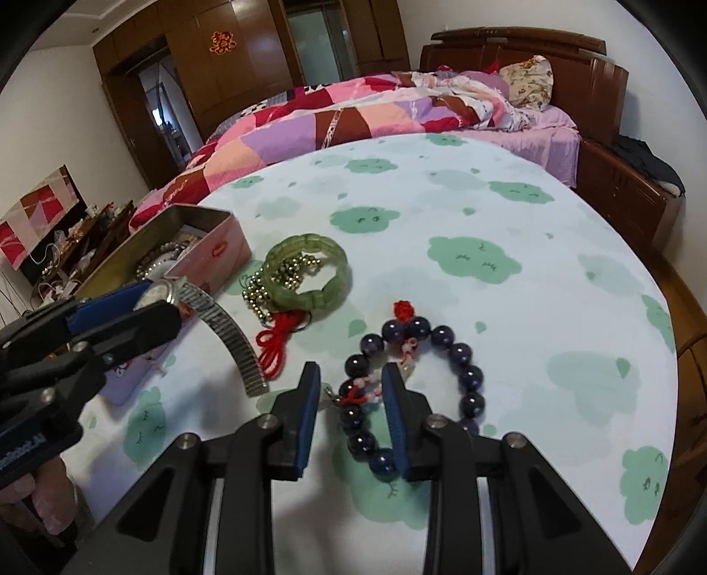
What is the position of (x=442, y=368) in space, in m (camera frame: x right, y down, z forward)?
(0.051, 0.035, 0.134)

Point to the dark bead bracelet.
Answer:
[460,367]

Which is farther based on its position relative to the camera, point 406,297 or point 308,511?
point 406,297

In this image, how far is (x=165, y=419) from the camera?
141mm

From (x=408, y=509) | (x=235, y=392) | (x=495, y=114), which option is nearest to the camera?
(x=408, y=509)

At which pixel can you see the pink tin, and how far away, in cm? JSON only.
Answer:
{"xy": [221, 248], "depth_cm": 21.1}

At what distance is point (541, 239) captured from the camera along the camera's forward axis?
170mm

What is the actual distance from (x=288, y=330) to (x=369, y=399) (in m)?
0.072

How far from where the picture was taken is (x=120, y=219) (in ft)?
4.958

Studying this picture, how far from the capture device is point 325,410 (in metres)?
0.132

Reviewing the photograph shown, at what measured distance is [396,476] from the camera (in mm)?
103

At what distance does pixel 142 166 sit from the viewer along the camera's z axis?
228.5 centimetres

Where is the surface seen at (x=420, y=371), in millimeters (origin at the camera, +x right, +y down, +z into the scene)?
(40, 36, 136)

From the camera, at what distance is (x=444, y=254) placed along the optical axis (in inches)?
7.35

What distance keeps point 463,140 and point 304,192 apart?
0.240 metres

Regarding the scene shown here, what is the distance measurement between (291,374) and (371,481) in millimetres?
76

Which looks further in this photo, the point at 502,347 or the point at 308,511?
the point at 502,347

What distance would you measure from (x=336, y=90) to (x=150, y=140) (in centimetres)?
318.7

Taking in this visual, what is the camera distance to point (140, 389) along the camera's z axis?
0.527 ft
